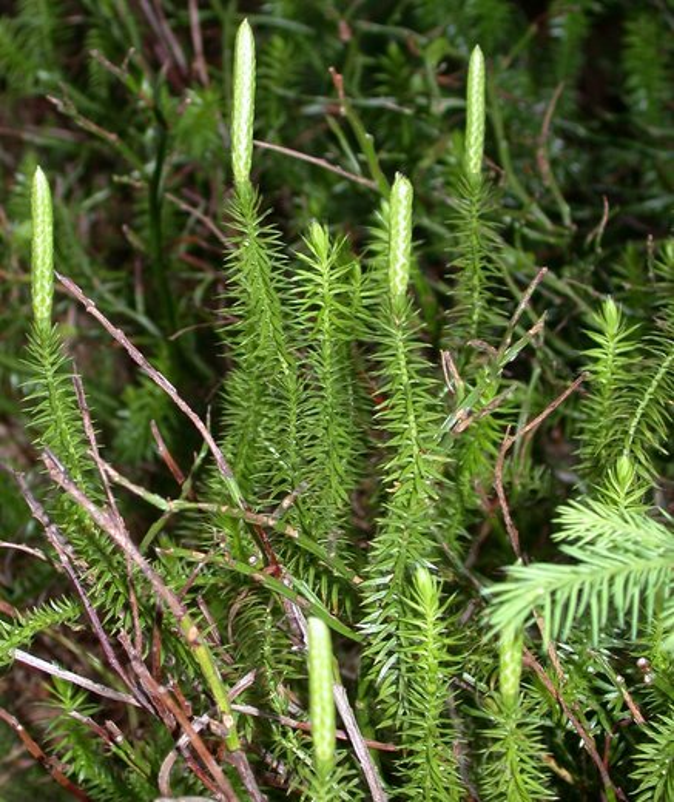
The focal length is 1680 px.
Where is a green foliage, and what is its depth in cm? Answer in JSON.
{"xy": [427, 691], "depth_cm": 28.9}
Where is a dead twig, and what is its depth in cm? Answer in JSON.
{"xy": [508, 448], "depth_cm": 31.8}
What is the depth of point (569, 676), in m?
0.303
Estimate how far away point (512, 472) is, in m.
0.360
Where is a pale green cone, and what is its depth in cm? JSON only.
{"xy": [242, 105], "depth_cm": 30.1}
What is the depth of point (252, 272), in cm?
31.2
